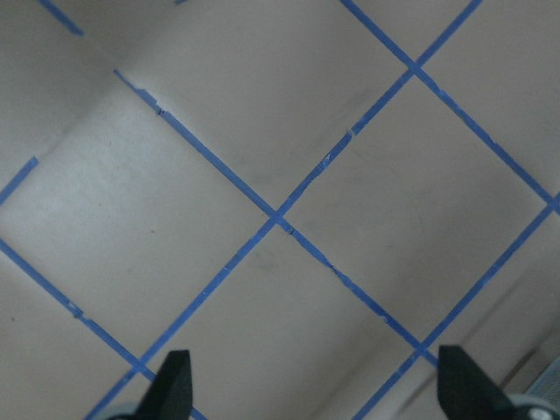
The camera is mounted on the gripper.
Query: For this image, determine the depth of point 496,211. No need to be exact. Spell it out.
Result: Forty-nine centimetres
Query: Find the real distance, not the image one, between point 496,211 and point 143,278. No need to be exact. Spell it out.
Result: Forty-three centimetres
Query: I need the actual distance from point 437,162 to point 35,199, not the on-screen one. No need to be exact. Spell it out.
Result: Forty-seven centimetres
